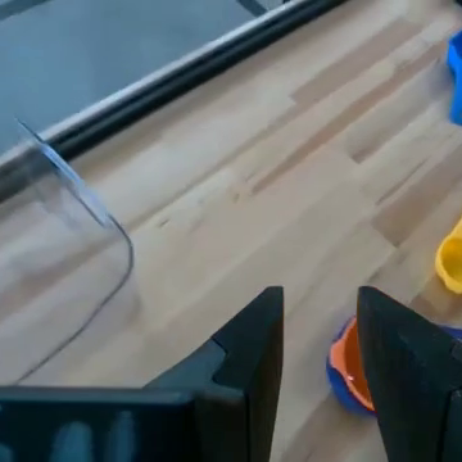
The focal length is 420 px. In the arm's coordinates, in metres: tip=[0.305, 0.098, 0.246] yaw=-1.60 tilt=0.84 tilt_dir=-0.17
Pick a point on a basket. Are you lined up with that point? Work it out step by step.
Basket: at (100, 221)
Where the gripper would land if lowered straight down: (251, 402)
Gap right in the image ≈ -0.144 m
Gap up in the image ≈ 0.151 m
Image right, in the arm's axes = (cos(yaw), sin(yaw)) = (cos(-1.60), sin(-1.60)) = (-0.029, -1.000)
Image up, in the arm's axes = (-sin(yaw), cos(yaw)) = (1.000, -0.029)
Move = gap right * image right + gap up * image up = -0.144 * (-0.029, -1.000) + 0.151 * (1.000, -0.029) = (0.155, 0.140) m
Target = tip + move = (0.305, 0.098) + (0.155, 0.140) = (0.460, 0.238) m
Distance to move = sqrt(0.155^2 + 0.140^2) = 0.209 m
Lined up (within 0.02 m)? 0.209 >= 0.02, so no
